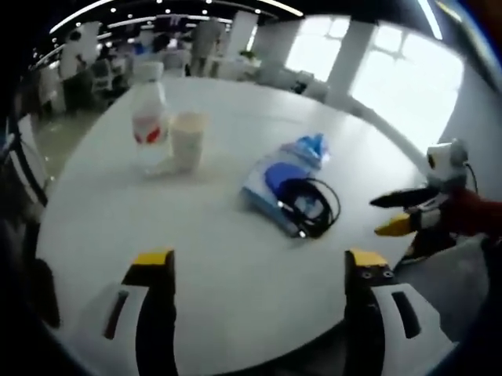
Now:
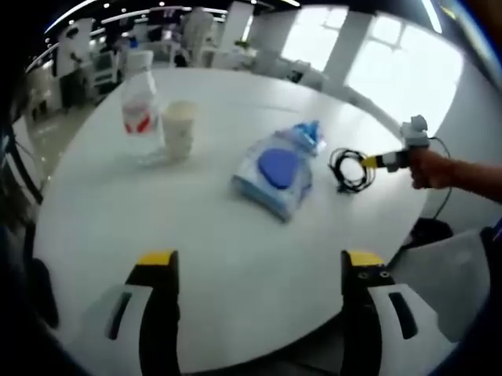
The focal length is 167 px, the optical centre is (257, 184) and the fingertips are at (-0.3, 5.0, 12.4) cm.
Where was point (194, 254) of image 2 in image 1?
[198, 262]
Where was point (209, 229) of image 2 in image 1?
[217, 240]
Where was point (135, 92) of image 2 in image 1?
[145, 103]
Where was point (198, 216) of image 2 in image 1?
[206, 227]
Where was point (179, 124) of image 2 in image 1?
[188, 137]
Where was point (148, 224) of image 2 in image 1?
[154, 232]
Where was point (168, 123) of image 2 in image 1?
[178, 135]
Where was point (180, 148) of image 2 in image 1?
[188, 159]
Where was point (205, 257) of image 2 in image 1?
[211, 265]
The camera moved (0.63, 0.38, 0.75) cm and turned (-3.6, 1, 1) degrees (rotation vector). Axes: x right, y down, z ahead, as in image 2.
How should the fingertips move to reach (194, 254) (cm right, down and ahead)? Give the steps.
Match in image 1: (198, 262)
Lens distortion: too large to triangulate
Depth by eye ≈ 16.4 cm
Right of the camera ≈ -7.1 cm
Down from the camera ≈ 7.8 cm
From the fingertips = (right, down, depth) − fingertips = (-7.1, 7.8, 16.4) − (-0.3, 5.0, 12.4) = (-6.8, 2.8, 4.0) cm
Between the fingers? no
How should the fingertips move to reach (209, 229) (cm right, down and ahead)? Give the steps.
Match in image 1: (217, 240)
Lens distortion: small
Without the rotation = (217, 240) rotated by (3.6, -1, -1) degrees = (216, 229)
Disparity in x = 216 − 209 = 7 px, too small to triangulate
Depth by eye ≈ 19.1 cm
Right of the camera ≈ -5.8 cm
Down from the camera ≈ 5.5 cm
From the fingertips = (right, down, depth) − fingertips = (-5.8, 5.5, 19.1) − (-0.3, 5.0, 12.4) = (-5.5, 0.5, 6.7) cm
Between the fingers? no
